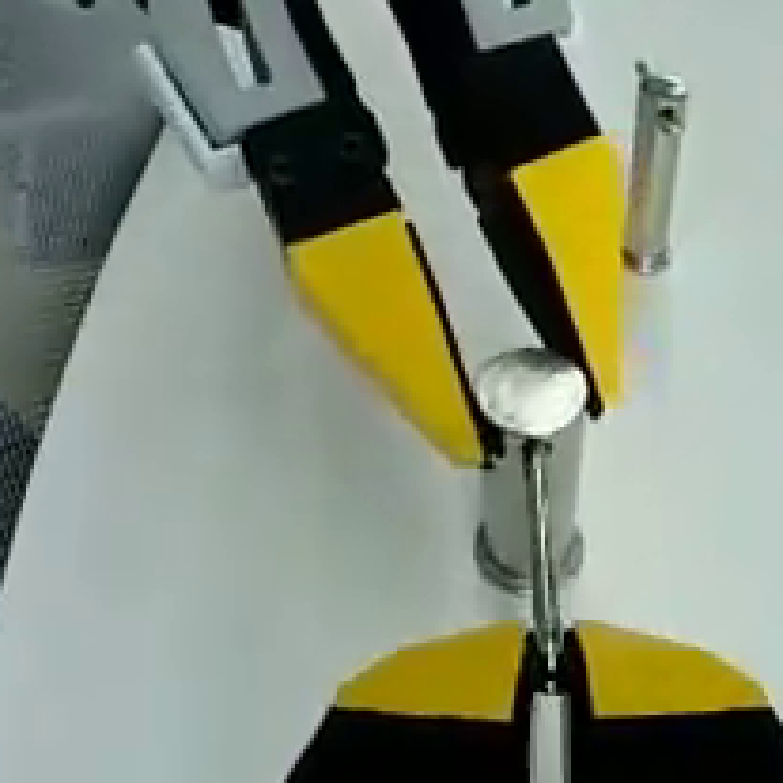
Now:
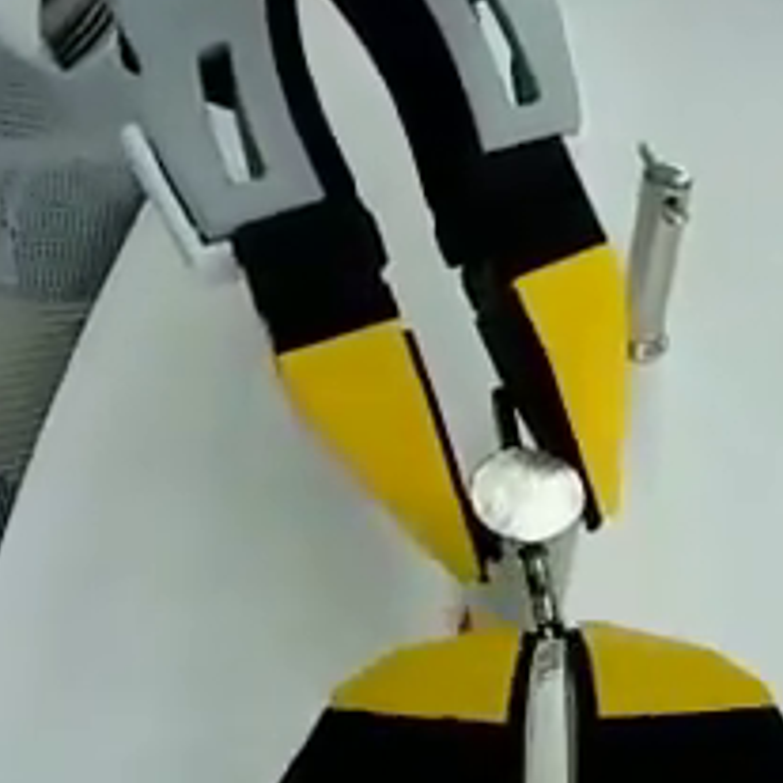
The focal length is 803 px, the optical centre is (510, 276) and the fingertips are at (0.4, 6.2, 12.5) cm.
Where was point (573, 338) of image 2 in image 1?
[570, 232]
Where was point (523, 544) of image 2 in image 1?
[527, 438]
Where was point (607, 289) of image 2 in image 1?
[603, 186]
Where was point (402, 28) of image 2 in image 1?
out of view
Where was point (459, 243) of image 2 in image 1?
[459, 146]
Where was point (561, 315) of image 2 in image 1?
[558, 210]
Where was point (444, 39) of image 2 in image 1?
out of view
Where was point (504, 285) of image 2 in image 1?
[502, 179]
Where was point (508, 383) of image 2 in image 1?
[509, 276]
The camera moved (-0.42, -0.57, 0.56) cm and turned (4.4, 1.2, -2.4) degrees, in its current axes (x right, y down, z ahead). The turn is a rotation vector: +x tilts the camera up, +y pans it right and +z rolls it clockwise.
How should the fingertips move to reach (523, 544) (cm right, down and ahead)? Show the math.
Same point in image 1: (527, 438)
Lens distortion: too large to triangulate
Estimated depth ≈ 12.6 cm
Right of the camera ≈ 0.2 cm
Down from the camera ≈ 4.4 cm
Offset = (right, down, depth) - fingertips = (0.2, 4.4, 12.6) - (0.4, 6.2, 12.5) = (-0.2, -1.8, 0.1) cm
If I closed now, would that point be between the fingertips? maybe
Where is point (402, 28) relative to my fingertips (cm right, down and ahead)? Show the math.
Same point in image 1: out of view, so can't triangulate
Estimated depth ≈ 14.9 cm
Right of the camera ≈ -2.1 cm
Down from the camera ≈ -4.8 cm
Offset = (right, down, depth) - fingertips = (-2.1, -4.8, 14.9) - (0.4, 6.2, 12.5) = (-2.5, -11.0, 2.4) cm
If I closed now, would that point be between the fingertips? no
